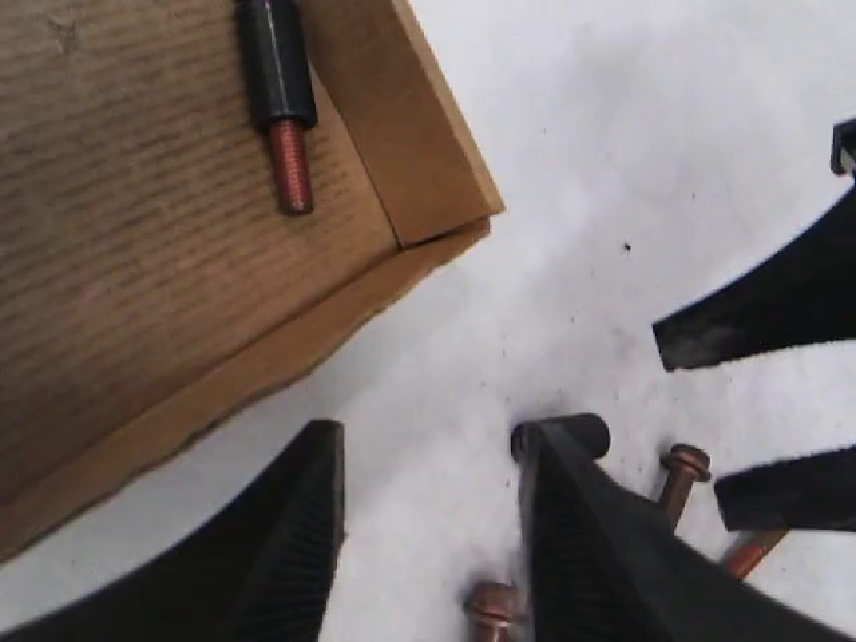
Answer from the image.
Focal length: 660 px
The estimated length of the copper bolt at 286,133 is 2.5 centimetres.
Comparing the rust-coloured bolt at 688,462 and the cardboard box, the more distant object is the rust-coloured bolt.
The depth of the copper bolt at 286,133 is 17.6 centimetres.
